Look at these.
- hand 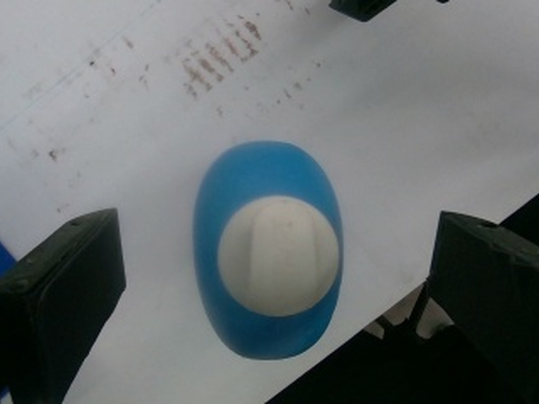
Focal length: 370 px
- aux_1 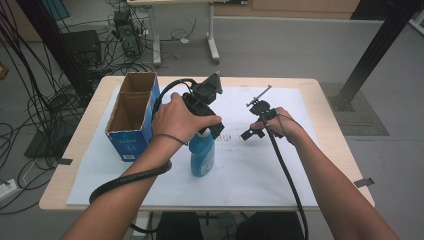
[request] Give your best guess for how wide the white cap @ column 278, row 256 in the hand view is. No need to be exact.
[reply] About 0.03 meters, judging by the image.
